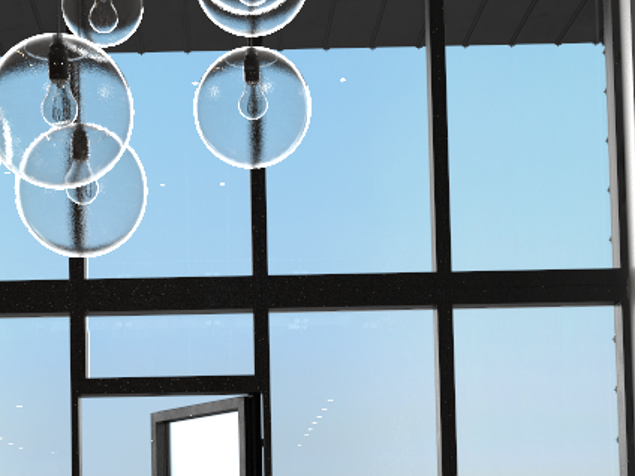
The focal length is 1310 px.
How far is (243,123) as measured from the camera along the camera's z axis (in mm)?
2651

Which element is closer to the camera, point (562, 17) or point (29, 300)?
point (29, 300)

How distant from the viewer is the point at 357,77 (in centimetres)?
654

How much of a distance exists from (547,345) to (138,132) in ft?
7.18

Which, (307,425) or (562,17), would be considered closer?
(307,425)

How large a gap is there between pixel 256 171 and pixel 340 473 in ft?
4.82

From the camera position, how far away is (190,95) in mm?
6472

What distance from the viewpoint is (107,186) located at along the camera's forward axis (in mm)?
2324

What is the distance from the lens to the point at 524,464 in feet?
20.2

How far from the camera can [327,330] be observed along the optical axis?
20.5 ft

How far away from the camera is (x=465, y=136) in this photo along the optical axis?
6.51 m

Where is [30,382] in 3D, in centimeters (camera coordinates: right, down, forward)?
(-135, 67, 609)

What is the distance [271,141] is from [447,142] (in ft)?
12.4

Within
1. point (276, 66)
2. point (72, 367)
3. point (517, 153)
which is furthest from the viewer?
point (517, 153)

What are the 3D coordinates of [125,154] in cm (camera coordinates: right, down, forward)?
(-34, -15, 237)

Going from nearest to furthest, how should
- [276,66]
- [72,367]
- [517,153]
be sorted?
[276,66]
[72,367]
[517,153]

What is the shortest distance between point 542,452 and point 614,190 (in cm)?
128

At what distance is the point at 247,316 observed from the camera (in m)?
6.24

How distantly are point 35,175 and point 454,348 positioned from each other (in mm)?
4358

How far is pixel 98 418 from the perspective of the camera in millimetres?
23373

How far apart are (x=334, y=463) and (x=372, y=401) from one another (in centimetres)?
34

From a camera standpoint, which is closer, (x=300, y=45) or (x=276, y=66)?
(x=276, y=66)

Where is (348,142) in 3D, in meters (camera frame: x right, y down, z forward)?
(0.14, -0.44, 6.47)
